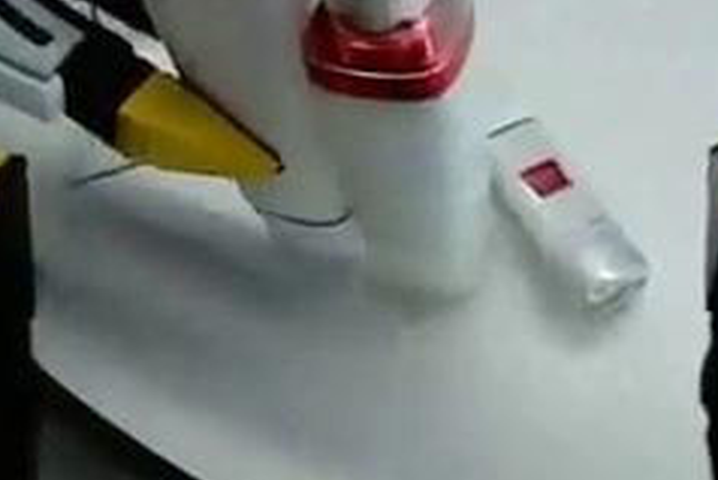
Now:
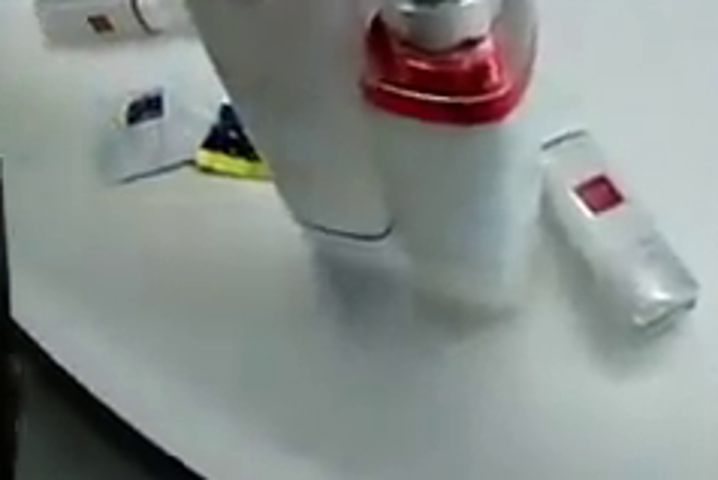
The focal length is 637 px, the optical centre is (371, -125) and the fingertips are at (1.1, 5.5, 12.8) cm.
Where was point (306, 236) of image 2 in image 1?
[265, 226]
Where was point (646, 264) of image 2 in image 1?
[594, 244]
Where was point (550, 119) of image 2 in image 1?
[498, 107]
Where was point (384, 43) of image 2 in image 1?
[327, 26]
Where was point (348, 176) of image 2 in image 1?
[302, 162]
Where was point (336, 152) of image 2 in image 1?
[287, 137]
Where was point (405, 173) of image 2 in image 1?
[354, 156]
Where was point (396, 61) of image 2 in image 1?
[339, 43]
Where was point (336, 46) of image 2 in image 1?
[281, 30]
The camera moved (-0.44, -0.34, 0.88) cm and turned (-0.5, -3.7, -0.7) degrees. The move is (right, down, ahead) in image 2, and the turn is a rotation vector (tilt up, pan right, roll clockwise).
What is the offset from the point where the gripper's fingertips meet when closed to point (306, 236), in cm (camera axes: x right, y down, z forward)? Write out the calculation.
In image 1: (265, 226)
Lens distortion: too large to triangulate
Depth ≈ 22.6 cm
Right of the camera ≈ -2.6 cm
Down from the camera ≈ 14.6 cm
Offset = (right, down, depth) - fingertips = (-2.6, 14.6, 22.6) - (1.1, 5.5, 12.8) = (-3.7, 9.1, 9.8) cm
Between the fingers? no
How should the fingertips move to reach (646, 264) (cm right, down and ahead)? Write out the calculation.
In image 1: (594, 244)
Lens distortion: too large to triangulate
Depth ≈ 15.9 cm
Right of the camera ≈ 8.7 cm
Down from the camera ≈ 12.3 cm
Offset = (right, down, depth) - fingertips = (8.7, 12.3, 15.9) - (1.1, 5.5, 12.8) = (7.6, 6.8, 3.1) cm
Between the fingers? no
